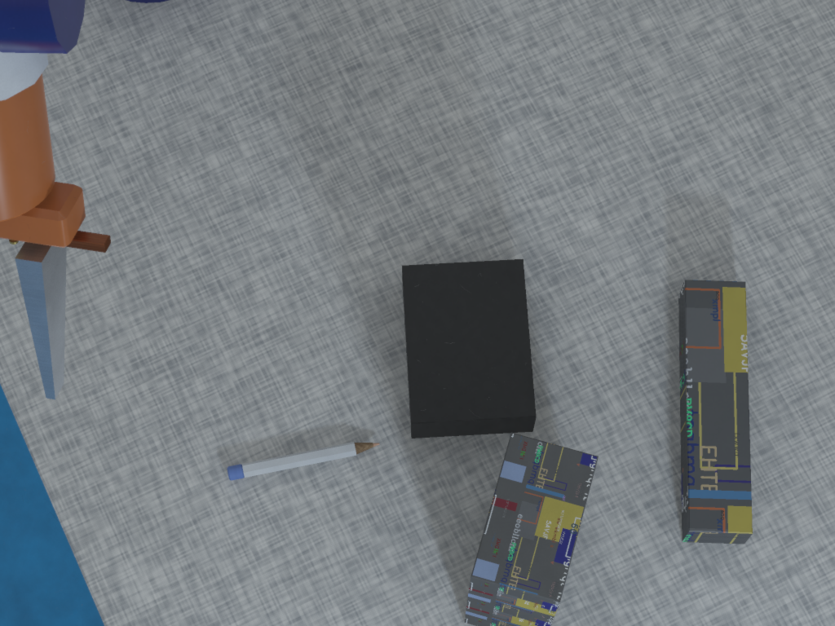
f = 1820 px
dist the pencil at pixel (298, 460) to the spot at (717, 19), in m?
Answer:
I get 0.51 m.
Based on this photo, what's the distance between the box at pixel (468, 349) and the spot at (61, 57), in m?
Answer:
Roughly 0.43 m in a straight line.
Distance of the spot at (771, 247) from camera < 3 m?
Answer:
Yes
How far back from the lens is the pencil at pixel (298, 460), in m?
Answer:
About 1.37 m.
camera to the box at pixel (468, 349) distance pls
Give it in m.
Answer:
Roughly 1.37 m.
